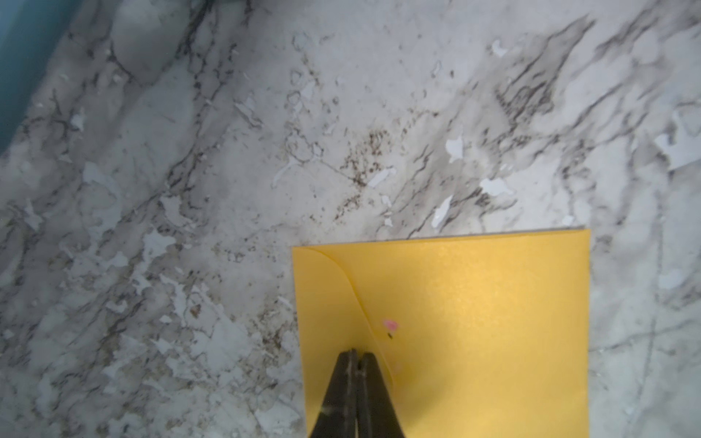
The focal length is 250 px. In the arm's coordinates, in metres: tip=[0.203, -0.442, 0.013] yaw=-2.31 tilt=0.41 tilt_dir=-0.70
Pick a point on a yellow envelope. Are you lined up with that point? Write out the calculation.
Yellow envelope: pixel (473, 322)
Going straight down, the gripper lands at: (354, 362)
Gap right in the picture ~ 0.043 m
Gap up in the picture ~ 0.017 m
Picture right, in the arm's axes = (cos(yaw), sin(yaw)) = (cos(-2.31), sin(-2.31)) = (-0.674, -0.739)
Picture up, in the arm's axes = (-sin(yaw), cos(yaw)) = (0.739, -0.674)
Move = gap right * picture right + gap up * picture up = 0.043 * (-0.674, -0.739) + 0.017 * (0.739, -0.674) = (-0.016, -0.043) m
Target = tip + move = (0.203, -0.442) + (-0.016, -0.043) = (0.187, -0.485) m
Distance to move = sqrt((-0.016)**2 + (-0.043)**2) = 0.046 m
Lined up (within 0.02 m)? 0.046 >= 0.02, so no
